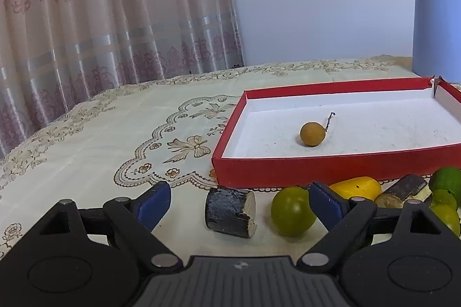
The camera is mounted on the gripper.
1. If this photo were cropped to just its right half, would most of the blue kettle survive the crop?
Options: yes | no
yes
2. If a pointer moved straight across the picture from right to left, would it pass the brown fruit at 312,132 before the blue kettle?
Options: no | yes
no
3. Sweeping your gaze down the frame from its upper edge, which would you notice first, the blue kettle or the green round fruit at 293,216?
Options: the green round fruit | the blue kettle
the blue kettle
